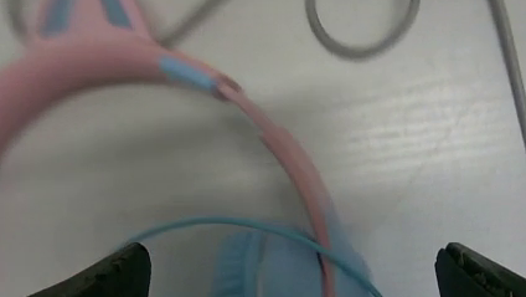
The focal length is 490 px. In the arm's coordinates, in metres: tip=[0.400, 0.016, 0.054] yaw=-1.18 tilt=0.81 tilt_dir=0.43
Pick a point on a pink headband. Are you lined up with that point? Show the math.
Pink headband: pixel (89, 36)
Where the gripper would land, going straight down: (291, 229)
Gap right in the picture ~ -0.073 m
Gap up in the picture ~ 0.075 m
Picture right, in the arm's axes = (cos(yaw), sin(yaw)) = (cos(-1.18), sin(-1.18)) = (0.381, -0.925)
Picture up, in the arm's axes = (-sin(yaw), cos(yaw)) = (0.925, 0.381)
Move = gap right * picture right + gap up * picture up = -0.073 * (0.381, -0.925) + 0.075 * (0.925, 0.381) = (0.042, 0.096) m
Target = tip + move = (0.400, 0.016) + (0.042, 0.096) = (0.442, 0.112) m
Distance to move = sqrt(0.042**2 + 0.096**2) = 0.105 m
Lined up (within 0.02 m)? 0.105 >= 0.02, so no
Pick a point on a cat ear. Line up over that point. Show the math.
Cat ear: pixel (89, 1)
Where the gripper would land, going straight down: (291, 229)
Gap right in the picture ~ -0.072 m
Gap up in the picture ~ 0.088 m
Picture right, in the arm's axes = (cos(yaw), sin(yaw)) = (cos(-1.18), sin(-1.18)) = (0.381, -0.925)
Picture up, in the arm's axes = (-sin(yaw), cos(yaw)) = (0.925, 0.381)
Move = gap right * picture right + gap up * picture up = -0.072 * (0.381, -0.925) + 0.088 * (0.925, 0.381) = (0.054, 0.100) m
Target = tip + move = (0.400, 0.016) + (0.054, 0.100) = (0.454, 0.116) m
Distance to move = sqrt(0.054**2 + 0.100**2) = 0.114 m
Lined up before moving (within 0.02 m)? 0.114 >= 0.02, so no
